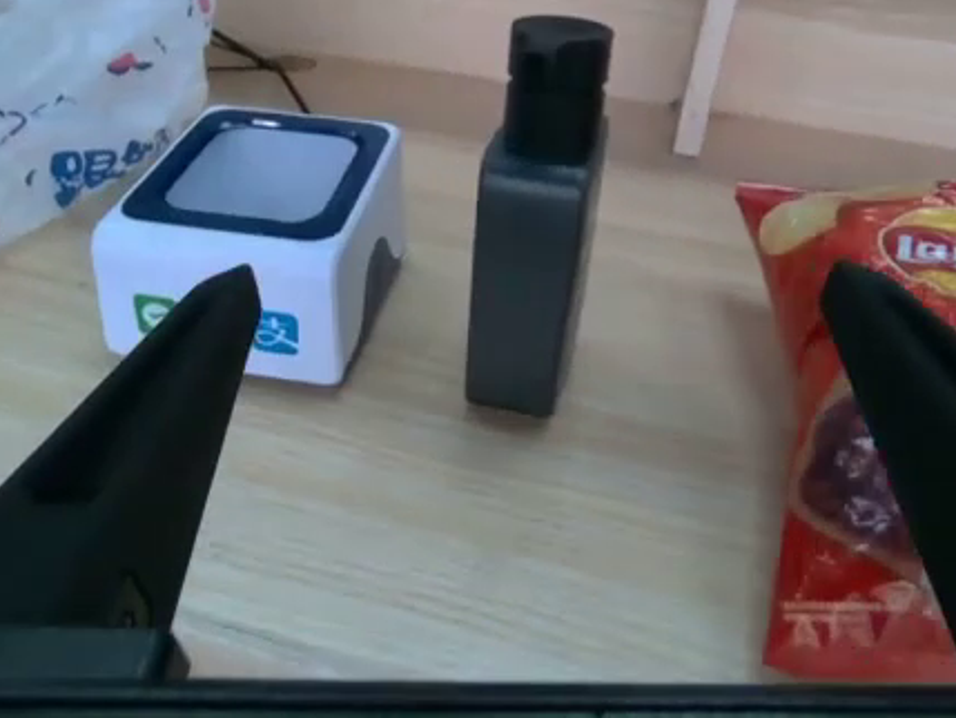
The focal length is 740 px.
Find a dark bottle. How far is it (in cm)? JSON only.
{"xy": [542, 168], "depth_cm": 21.5}
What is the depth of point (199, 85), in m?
0.42
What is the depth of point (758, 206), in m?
0.31
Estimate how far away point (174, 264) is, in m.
0.26
